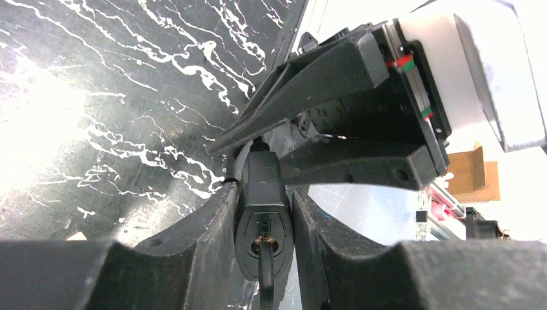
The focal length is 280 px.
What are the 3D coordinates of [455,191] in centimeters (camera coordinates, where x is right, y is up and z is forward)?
(128.8, -23.3, 190.6)

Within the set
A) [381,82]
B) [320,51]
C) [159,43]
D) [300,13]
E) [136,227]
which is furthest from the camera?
[300,13]

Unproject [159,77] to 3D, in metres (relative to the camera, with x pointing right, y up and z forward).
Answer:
(-0.137, 0.101, 0.350)

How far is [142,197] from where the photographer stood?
0.31 metres

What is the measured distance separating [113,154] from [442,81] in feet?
1.00

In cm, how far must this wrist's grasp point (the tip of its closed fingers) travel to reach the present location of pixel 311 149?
5.7

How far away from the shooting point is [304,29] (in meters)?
0.56

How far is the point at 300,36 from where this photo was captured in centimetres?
54.3

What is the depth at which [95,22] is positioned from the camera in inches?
12.36

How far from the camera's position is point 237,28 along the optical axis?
445 mm

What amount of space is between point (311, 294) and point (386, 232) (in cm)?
59.3

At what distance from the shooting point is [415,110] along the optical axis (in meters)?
0.12

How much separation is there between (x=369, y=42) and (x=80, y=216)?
298 millimetres

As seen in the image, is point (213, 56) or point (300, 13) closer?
point (213, 56)

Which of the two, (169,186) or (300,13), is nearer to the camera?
(169,186)

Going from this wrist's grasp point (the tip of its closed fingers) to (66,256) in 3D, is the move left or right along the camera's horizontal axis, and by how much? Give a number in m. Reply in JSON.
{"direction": "left", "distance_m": 0.022}

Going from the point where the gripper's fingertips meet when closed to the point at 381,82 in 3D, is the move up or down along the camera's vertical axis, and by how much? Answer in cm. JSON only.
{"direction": "up", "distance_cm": 5.0}

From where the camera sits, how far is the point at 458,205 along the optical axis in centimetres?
84.9

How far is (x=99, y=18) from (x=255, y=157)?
0.972 feet

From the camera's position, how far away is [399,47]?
12.3cm

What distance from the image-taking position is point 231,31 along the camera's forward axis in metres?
0.44

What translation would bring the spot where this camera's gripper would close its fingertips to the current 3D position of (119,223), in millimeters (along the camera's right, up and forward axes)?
(-156, -52, 144)

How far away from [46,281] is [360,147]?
0.497ft

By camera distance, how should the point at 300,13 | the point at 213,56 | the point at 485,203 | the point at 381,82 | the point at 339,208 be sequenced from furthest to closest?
1. the point at 485,203
2. the point at 300,13
3. the point at 339,208
4. the point at 213,56
5. the point at 381,82

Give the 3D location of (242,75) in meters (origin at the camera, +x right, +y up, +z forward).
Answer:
(-0.041, 0.128, 0.434)

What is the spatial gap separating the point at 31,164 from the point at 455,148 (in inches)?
95.55

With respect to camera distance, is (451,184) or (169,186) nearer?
(169,186)
